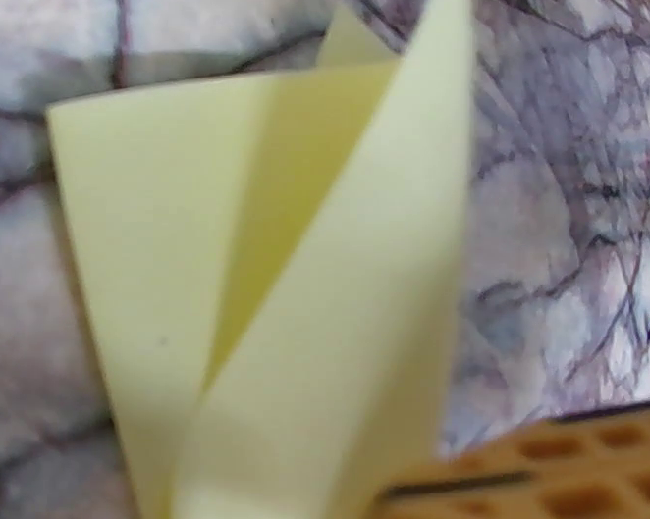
- does the spot at (202, 22) sit closer to the lens than the spot at (19, 432) does
1. Yes
2. No
- 2.
- Who's farther from the camera here, the spot at (104, 12) or the spot at (317, 170)?
1. the spot at (317, 170)
2. the spot at (104, 12)
- 1.
- What is the distance between the spot at (317, 170) and the spot at (427, 474), measured point to point?
1. 48 millimetres
2. 27 millimetres
- 1.
- depth from camera for the spot at (233, 250)
1. 43 millimetres
2. 90 millimetres
3. 188 millimetres
- 2.
- Please report the distance between the lens and the spot at (190, 30).
1. 89 millimetres
2. 44 millimetres
3. 63 millimetres
4. 31 millimetres
- 1.
- Depth to the spot at (427, 474), please.
1. 46 millimetres
2. 87 millimetres
3. 13 millimetres
4. 24 millimetres
- 2.
- how far between the spot at (233, 250) and the spot at (190, 30)
1. 33 millimetres
2. 17 millimetres
- 1.
